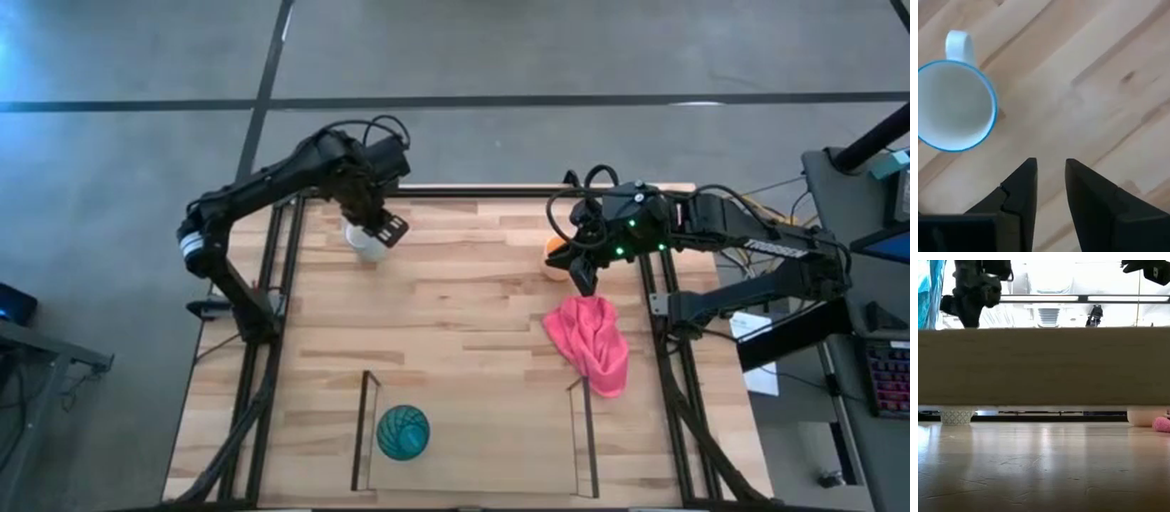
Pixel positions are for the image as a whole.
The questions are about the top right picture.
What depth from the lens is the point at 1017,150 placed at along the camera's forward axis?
1.092ft

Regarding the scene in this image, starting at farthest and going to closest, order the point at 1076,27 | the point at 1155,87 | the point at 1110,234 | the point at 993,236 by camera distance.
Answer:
the point at 1155,87, the point at 1076,27, the point at 1110,234, the point at 993,236

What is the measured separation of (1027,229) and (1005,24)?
284 millimetres

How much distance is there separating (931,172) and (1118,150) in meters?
0.283

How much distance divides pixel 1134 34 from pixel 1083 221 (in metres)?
0.300

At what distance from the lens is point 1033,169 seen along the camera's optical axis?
9.0 centimetres

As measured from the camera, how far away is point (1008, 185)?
7.4 centimetres

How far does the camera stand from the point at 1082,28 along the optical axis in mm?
302

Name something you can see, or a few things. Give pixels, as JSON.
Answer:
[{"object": "white mug", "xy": [951, 105]}]

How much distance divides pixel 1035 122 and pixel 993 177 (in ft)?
0.348

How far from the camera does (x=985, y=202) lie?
0.064 metres

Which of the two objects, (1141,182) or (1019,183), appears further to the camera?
(1141,182)

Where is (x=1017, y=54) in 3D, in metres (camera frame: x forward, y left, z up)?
(0.302, 0.035, 0.095)

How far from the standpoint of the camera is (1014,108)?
1.044 ft

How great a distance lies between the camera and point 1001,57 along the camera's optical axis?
30.0 centimetres

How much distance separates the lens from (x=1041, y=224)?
0.367m

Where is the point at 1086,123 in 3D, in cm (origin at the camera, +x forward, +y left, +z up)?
(33.4, -6.1, 0.5)

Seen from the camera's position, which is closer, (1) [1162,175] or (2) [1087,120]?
(2) [1087,120]
